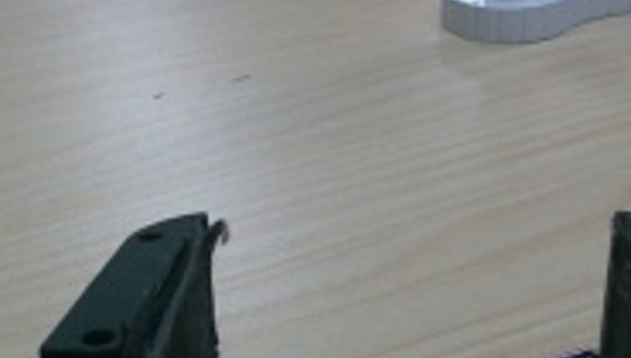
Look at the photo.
Depth-wise, which is further back, the point at (503, 35) or the point at (66, 257)?
Answer: point at (503, 35)
How far does the point at (83, 329) lie from the point of view of this shot in m? Number only.
Answer: 0.075
Tell me: the point at (591, 73) or the point at (554, 254), which is nearer the camera?
Answer: point at (554, 254)
Is the point at (390, 301) further away from the camera than the point at (387, 35)? Write 1 for yes and 0 for no.
Answer: 0
Estimate the true distance between the point at (387, 35) and the point at (390, 301). Report lengths in m. Number only.
Answer: 0.176
